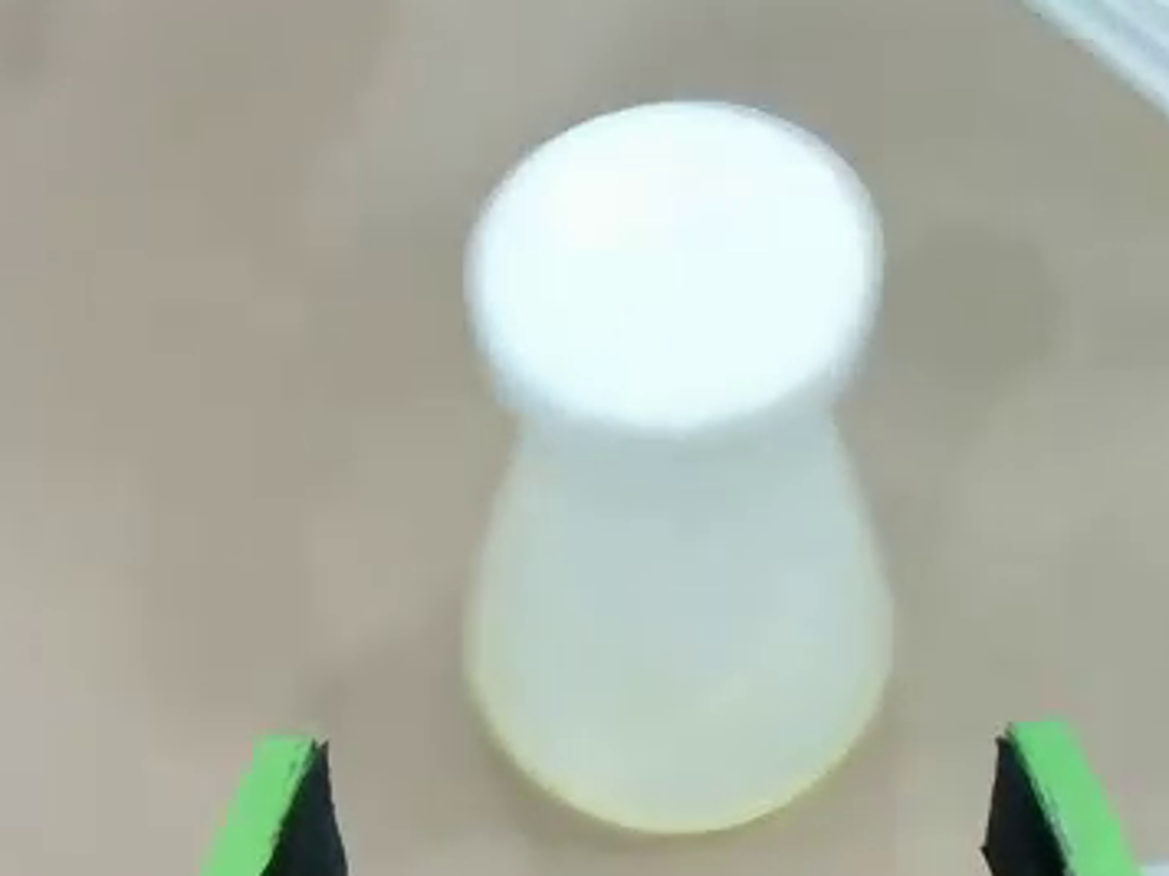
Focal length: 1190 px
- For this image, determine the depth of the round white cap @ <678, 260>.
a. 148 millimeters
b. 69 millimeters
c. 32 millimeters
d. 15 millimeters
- a
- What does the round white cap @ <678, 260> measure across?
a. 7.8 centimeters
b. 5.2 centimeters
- b
